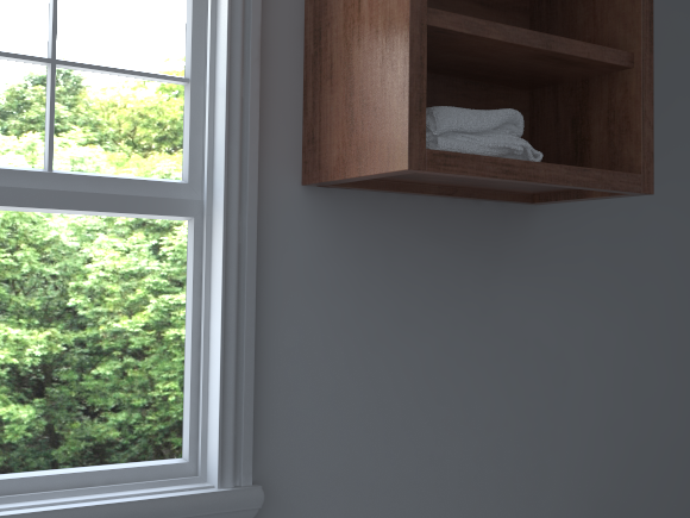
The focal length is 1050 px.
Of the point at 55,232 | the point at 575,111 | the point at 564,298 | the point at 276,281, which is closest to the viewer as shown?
the point at 276,281

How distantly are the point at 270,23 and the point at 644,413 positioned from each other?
1384 mm

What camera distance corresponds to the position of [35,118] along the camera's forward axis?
1427 cm

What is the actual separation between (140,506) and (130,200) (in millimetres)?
547

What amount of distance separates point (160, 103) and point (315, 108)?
1310 cm

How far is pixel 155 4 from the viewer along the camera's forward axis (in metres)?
15.1

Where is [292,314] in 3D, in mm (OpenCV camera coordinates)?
(-104, 110, 2104)

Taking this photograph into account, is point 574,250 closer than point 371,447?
No

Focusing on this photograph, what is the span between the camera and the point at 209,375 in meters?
2.02

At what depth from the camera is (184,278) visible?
563 inches

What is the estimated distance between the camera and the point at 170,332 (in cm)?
1410

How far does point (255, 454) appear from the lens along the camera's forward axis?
2.05 meters

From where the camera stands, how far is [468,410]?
2.35 meters

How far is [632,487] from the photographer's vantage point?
2638 mm

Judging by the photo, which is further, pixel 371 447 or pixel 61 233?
pixel 61 233

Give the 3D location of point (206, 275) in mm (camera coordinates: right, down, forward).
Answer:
(-262, 31, 2030)

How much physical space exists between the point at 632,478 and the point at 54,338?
11.9 metres

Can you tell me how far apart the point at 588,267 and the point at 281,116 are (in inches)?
36.1

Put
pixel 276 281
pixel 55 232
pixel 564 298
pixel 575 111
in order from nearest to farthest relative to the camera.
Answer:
pixel 276 281
pixel 575 111
pixel 564 298
pixel 55 232

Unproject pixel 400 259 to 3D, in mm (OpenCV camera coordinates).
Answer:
(119, 0, 2253)

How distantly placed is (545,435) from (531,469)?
9 cm

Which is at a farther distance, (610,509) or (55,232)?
(55,232)

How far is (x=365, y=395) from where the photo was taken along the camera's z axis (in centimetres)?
220
